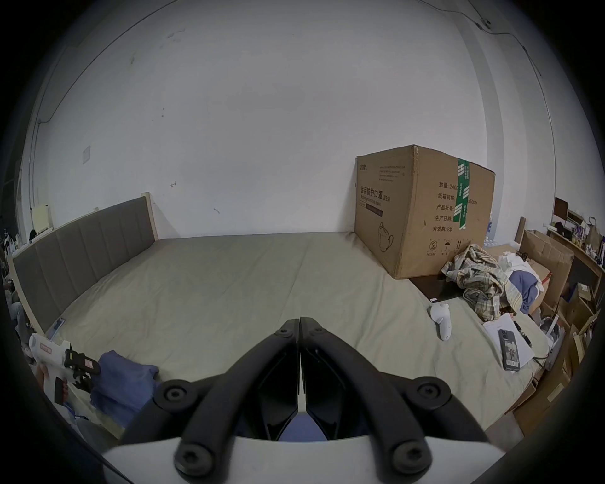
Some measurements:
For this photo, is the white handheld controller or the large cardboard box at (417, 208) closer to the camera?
The white handheld controller.
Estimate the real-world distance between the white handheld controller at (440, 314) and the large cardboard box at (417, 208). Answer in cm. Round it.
35 centimeters.
